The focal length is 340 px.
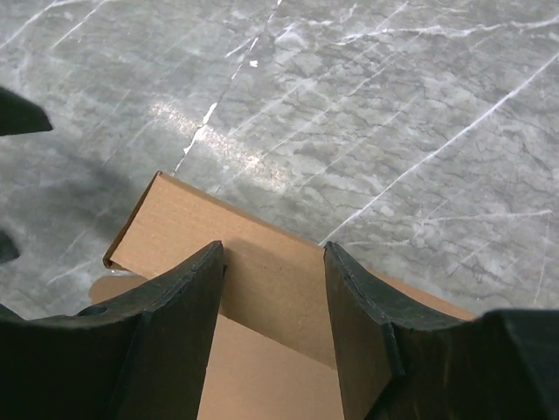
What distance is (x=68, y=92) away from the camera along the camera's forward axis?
0.27m

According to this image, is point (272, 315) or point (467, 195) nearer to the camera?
point (272, 315)

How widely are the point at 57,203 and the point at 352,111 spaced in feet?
0.78

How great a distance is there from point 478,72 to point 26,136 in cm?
35.4

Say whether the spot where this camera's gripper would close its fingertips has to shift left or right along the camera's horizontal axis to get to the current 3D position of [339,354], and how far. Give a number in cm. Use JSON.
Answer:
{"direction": "right", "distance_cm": 2.3}

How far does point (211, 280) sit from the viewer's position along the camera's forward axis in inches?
4.84

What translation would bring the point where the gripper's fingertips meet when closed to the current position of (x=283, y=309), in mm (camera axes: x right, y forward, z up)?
(4, -3, -24)

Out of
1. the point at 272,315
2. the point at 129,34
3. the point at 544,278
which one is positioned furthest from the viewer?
the point at 129,34

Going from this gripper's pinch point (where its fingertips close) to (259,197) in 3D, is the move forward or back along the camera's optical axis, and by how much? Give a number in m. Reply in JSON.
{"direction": "forward", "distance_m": 0.107}

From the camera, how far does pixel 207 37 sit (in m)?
0.27

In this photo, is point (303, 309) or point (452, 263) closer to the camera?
point (303, 309)

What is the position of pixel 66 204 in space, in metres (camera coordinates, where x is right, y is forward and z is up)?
(-0.168, 0.261, 0.003)

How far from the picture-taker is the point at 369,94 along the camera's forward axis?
0.855 feet

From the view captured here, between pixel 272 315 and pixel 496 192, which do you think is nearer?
pixel 272 315

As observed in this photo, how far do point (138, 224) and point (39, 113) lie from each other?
92 millimetres

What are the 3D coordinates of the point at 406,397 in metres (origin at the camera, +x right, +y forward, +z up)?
(0.020, 0.057, -0.032)

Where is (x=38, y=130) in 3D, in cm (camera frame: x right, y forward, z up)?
(-13.8, 18.9, 4.3)

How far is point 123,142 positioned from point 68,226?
7.6 centimetres

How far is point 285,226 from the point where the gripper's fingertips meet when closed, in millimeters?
104

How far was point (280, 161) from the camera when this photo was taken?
0.846 feet

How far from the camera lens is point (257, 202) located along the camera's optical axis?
0.839 feet

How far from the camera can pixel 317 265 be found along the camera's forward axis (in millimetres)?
150

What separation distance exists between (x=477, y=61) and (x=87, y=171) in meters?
0.31

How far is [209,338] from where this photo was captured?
0.394 ft

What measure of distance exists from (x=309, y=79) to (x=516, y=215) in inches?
7.21

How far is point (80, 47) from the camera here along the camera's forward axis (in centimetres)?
27.3

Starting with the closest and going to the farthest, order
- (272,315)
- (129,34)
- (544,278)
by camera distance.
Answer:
1. (272,315)
2. (544,278)
3. (129,34)
